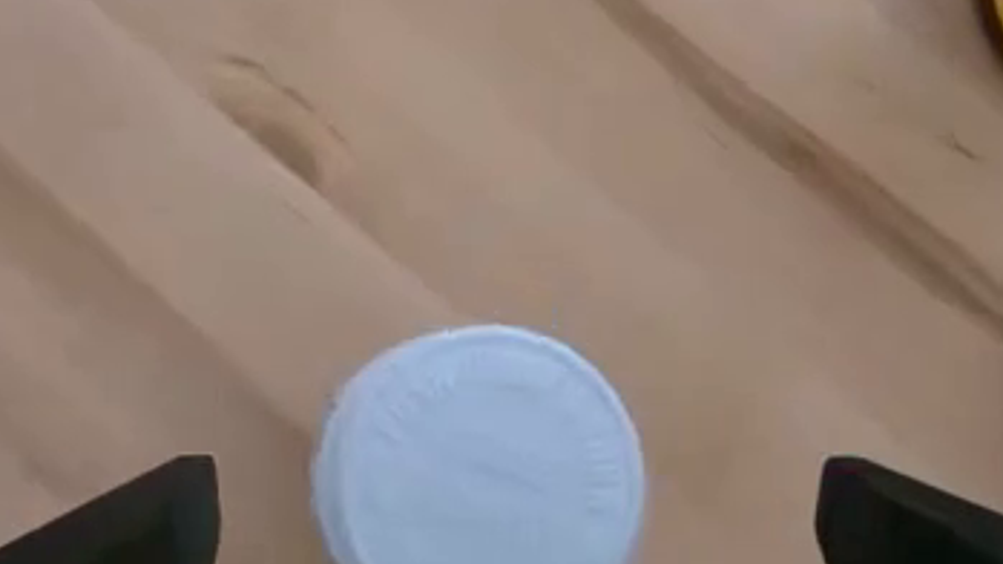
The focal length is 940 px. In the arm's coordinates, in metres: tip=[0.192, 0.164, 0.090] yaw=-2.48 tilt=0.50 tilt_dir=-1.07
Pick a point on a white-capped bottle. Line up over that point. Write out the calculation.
White-capped bottle: at (484, 484)
Going straight down, the gripper lands at: (509, 483)
Offset right in the image ~ -0.004 m
Offset up in the image ~ 0.000 m
Image right, in the arm's axes = (cos(yaw), sin(yaw)) = (cos(-2.48), sin(-2.48)) = (-0.789, -0.614)
Image up, in the arm's axes = (-sin(yaw), cos(yaw)) = (0.614, -0.789)
Move = offset right * image right + offset up * image up = -0.004 * (-0.789, -0.614) + 0.000 * (0.614, -0.789) = (0.003, 0.002) m
Target = tip + move = (0.192, 0.164) + (0.003, 0.002) = (0.195, 0.166) m
Length of the move = sqrt(0.003**2 + 0.002**2) = 0.004 m
Lined up before moving (within 0.02 m)? 0.004 < 0.02, so yes
